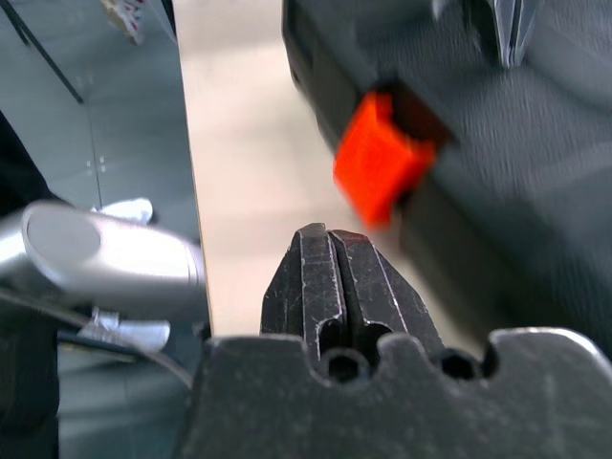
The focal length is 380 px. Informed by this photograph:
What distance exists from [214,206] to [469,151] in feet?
0.358

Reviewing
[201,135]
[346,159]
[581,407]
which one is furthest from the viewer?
[201,135]

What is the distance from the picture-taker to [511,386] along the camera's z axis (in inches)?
1.85

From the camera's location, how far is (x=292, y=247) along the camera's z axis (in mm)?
80

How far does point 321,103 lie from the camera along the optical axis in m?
0.160

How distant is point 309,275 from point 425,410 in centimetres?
3.2

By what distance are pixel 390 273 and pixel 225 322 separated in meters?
0.089

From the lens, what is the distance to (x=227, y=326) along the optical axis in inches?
5.66

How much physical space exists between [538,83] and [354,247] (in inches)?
3.53

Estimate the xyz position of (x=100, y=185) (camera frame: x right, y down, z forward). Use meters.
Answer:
(-0.554, -0.119, 1.043)

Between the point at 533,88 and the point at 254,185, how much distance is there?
11.4 centimetres

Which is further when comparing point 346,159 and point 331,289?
point 346,159

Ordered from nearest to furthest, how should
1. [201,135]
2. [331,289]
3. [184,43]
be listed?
[331,289]
[201,135]
[184,43]

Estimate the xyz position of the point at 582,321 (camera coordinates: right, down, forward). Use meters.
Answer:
(0.066, 0.022, 0.088)

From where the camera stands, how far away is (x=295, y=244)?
0.080 metres

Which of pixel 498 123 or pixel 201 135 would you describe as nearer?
pixel 498 123

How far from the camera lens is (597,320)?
0.087 meters

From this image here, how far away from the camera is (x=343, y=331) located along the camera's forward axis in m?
0.063

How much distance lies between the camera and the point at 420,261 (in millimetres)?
141

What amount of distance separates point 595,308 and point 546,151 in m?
0.045

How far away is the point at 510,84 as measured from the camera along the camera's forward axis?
11.9 cm

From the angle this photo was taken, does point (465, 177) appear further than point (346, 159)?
No

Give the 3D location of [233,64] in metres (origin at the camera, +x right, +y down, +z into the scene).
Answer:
(-0.039, -0.095, 0.220)
